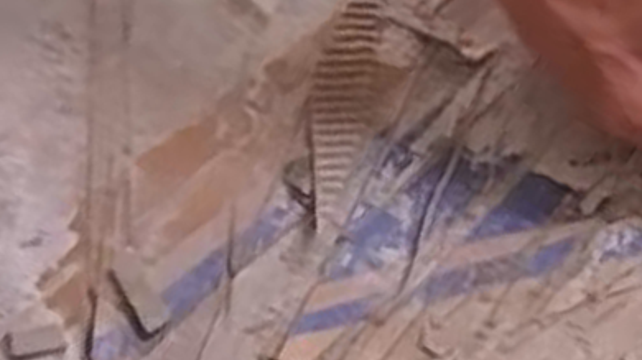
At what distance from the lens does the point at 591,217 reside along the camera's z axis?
16.92 inches

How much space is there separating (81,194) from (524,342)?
0.160 metres

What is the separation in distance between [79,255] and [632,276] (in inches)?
7.39

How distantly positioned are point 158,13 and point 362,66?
0.076 meters

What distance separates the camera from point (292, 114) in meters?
0.449

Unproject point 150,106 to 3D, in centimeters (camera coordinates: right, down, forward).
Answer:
(-6.0, -2.6, 45.6)

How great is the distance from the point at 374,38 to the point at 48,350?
0.513ft

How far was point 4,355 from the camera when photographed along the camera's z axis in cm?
42.7

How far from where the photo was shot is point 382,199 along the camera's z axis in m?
0.439

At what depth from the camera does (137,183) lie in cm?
44.6

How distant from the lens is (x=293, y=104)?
1.480ft

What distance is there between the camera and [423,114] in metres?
0.448

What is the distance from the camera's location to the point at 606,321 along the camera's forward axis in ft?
1.369

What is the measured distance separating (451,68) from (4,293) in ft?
0.565

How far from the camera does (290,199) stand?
43.8 centimetres

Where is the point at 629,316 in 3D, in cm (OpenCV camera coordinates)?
(10.4, 4.6, 41.7)

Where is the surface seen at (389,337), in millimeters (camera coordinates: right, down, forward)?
(23, 53, 420)

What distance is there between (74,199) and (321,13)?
0.110m
